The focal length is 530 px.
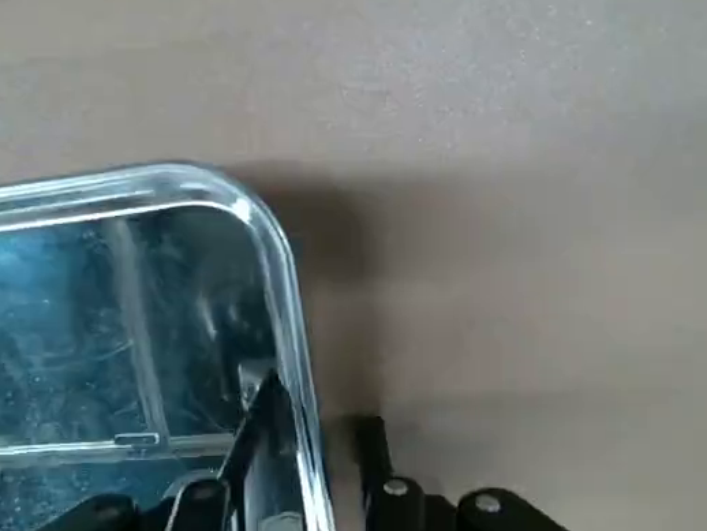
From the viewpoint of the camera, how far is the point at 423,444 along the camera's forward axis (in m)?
0.155

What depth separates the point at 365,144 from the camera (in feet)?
0.454

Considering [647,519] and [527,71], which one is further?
[647,519]

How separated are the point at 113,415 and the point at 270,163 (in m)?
0.086

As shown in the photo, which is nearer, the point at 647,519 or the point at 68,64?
the point at 68,64

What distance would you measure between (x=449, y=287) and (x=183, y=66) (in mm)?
92

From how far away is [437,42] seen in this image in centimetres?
13.3

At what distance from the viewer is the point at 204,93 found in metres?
0.137

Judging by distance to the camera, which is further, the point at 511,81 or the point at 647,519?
the point at 647,519

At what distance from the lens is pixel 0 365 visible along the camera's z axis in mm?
150

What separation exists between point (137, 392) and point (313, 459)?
0.176 ft

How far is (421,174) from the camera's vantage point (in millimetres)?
139

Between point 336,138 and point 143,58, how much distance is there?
0.180ft

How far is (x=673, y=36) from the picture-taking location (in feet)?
0.427

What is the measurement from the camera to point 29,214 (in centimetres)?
14.0

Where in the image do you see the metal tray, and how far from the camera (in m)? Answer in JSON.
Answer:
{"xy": [292, 322], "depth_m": 0.140}

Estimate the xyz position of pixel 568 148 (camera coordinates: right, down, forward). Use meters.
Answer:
(0.056, -0.030, 0.137)

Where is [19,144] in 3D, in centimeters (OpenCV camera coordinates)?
(-9.2, -3.3, 14.2)
